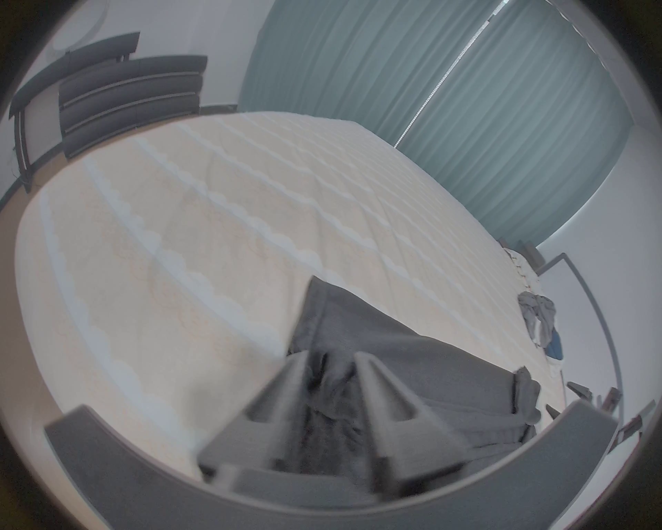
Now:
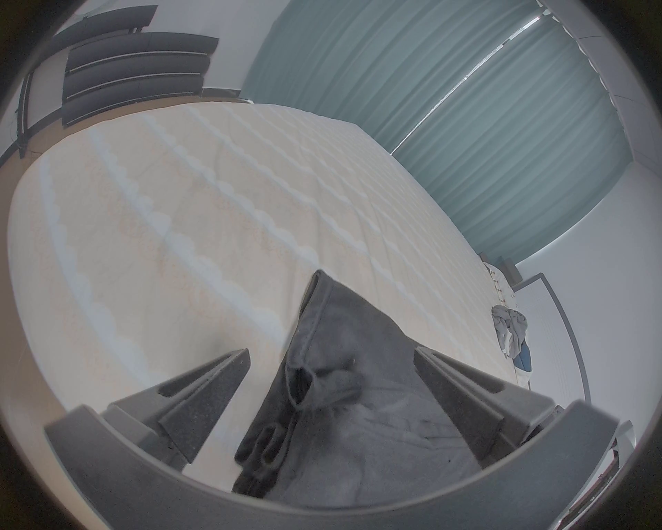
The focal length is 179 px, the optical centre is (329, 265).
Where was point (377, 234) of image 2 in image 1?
[386, 228]
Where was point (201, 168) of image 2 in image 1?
[192, 181]
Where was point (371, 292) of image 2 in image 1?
[385, 293]
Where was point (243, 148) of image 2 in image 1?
[236, 157]
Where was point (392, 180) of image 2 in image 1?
[399, 172]
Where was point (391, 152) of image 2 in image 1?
[395, 145]
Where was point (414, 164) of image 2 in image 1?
[420, 154]
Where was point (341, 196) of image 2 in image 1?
[344, 193]
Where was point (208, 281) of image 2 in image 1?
[199, 297]
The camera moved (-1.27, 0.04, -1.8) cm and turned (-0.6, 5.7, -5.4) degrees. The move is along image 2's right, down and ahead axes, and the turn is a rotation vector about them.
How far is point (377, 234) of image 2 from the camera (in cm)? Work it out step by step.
Same point in image 1: (386, 228)
Lens distortion: small
With the camera's turn undone = (386, 228) rotated by (0.6, -5.7, 5.4) degrees = (370, 232)
Parallax in x = 370 - 377 = -7 px, too small to triangulate
Estimated depth ≈ 29.1 cm
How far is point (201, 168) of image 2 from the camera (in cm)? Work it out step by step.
Same point in image 1: (192, 181)
Lens distortion: too large to triangulate
Estimated depth ≈ 15.5 cm
